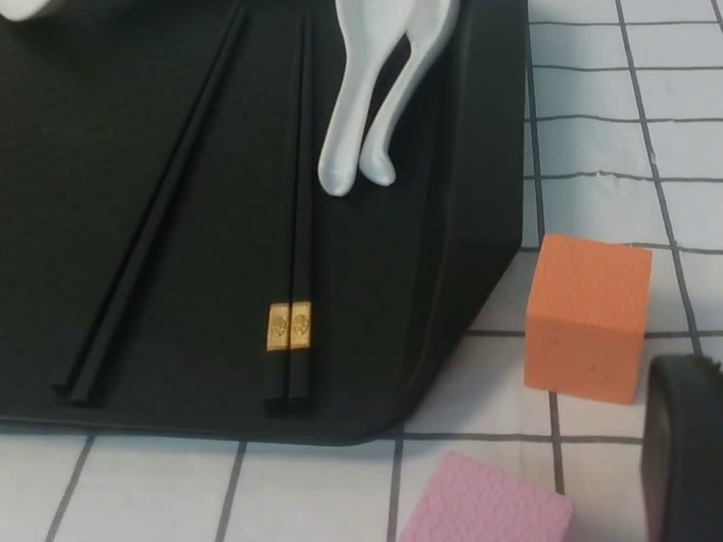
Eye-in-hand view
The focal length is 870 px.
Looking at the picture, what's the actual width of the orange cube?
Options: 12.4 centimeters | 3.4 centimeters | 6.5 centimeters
3.4 centimeters
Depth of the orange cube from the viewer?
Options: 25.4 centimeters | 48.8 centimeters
25.4 centimeters
